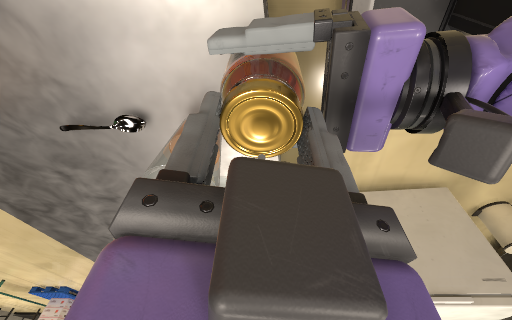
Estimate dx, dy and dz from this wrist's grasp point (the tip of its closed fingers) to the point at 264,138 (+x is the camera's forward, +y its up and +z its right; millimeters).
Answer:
(-2, -16, 2)

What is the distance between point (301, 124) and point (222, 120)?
0.05 metres

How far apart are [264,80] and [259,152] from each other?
0.173 feet

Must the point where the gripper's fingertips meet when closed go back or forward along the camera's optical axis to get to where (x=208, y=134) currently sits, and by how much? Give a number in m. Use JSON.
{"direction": "back", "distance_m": 0.045}

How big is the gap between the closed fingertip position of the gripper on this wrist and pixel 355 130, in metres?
0.07

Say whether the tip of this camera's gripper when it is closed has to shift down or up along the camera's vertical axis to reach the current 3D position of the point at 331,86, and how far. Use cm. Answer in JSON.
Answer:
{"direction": "up", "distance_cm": 1.9}

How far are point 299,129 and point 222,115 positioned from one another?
52mm

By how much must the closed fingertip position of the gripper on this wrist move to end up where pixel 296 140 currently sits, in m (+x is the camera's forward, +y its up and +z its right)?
(-0.003, -0.018, 0.025)

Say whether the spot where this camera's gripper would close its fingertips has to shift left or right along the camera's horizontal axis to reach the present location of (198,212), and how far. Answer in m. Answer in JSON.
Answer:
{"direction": "left", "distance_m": 0.022}

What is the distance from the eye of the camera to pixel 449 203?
5.264 feet

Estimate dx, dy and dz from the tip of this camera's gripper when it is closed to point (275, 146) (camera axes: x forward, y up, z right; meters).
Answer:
(0.003, -0.022, 0.010)

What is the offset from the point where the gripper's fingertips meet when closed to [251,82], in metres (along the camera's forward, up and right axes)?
(-0.021, 0.017, -0.007)

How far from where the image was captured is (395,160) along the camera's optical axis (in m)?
1.58

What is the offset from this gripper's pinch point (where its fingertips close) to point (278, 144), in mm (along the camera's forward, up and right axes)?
(2, -20, 12)

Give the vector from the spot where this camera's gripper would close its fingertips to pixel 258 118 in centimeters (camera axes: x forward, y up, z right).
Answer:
(-1.4, -0.4, -0.2)

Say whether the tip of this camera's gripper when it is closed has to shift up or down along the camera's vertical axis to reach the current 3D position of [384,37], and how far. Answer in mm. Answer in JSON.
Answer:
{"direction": "up", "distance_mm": 38}

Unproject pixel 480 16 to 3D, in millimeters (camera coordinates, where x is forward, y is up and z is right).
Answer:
(625, 419, 656)

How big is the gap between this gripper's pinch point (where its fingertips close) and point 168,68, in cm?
16.3

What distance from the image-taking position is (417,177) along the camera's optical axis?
169.9cm

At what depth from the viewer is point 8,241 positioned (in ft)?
9.31
